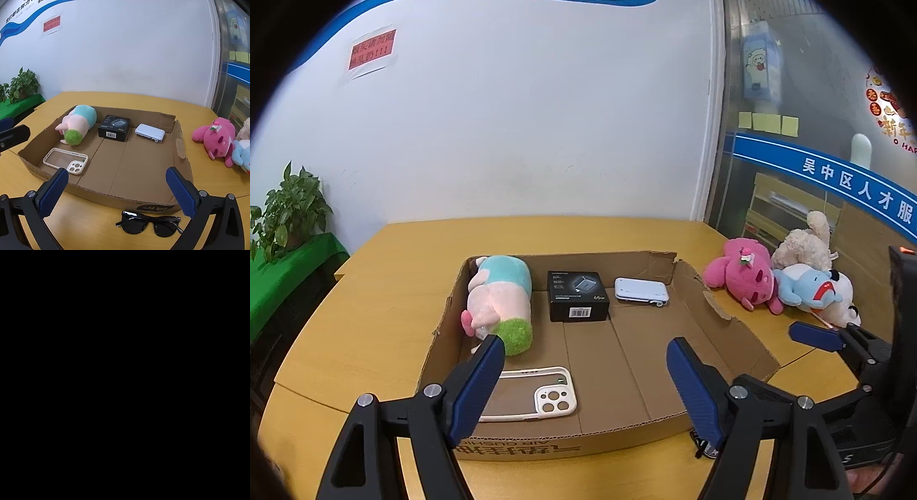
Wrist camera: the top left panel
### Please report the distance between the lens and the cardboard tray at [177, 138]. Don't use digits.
three hundred twenty-five millimetres

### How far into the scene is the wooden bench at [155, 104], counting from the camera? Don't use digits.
seven hundred forty-four millimetres

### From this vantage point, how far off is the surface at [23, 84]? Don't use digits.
seven hundred ninety-seven millimetres

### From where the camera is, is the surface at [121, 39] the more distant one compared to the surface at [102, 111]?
yes

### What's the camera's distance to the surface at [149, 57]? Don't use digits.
seven hundred thirty-six millimetres

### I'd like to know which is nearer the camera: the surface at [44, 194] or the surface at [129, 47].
the surface at [44, 194]

